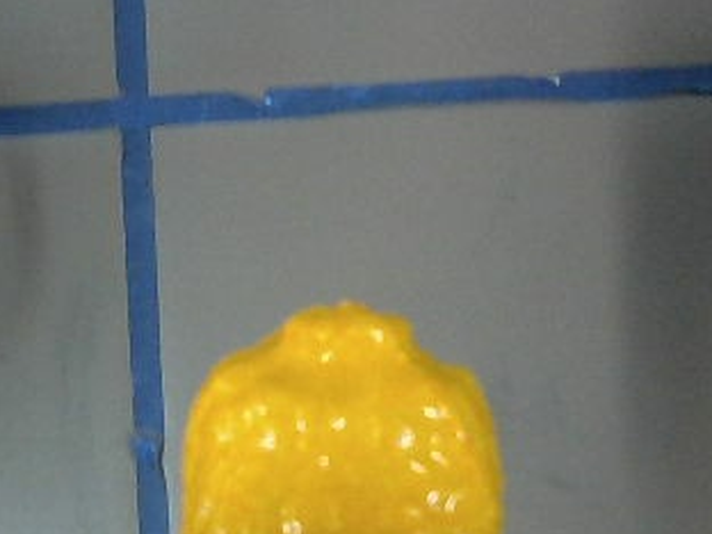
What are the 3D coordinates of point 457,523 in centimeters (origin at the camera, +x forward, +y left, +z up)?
(13.0, -1.2, -3.1)

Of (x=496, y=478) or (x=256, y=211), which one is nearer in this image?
(x=496, y=478)

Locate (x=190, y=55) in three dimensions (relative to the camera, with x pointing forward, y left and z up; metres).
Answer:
(0.329, 0.051, 0.065)

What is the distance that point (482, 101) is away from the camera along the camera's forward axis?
331mm

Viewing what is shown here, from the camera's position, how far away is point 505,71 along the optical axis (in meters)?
0.330

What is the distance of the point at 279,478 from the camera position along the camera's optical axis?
127 mm

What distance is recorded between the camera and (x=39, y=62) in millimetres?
328

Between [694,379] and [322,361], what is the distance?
0.753 ft

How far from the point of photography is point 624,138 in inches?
13.08

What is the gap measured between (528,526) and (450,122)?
128mm

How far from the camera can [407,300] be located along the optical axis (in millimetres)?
333

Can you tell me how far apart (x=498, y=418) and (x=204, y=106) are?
0.134 meters

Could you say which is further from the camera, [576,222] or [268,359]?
[576,222]

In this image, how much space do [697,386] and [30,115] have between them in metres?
0.223

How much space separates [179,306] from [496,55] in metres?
0.124

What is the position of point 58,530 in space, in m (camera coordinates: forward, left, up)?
(0.336, 0.097, -0.086)

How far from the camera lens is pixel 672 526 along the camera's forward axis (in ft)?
1.112

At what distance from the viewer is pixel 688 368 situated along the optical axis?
0.336m

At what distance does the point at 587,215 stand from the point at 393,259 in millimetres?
60

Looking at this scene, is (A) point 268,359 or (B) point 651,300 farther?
(B) point 651,300

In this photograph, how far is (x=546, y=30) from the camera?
0.330m
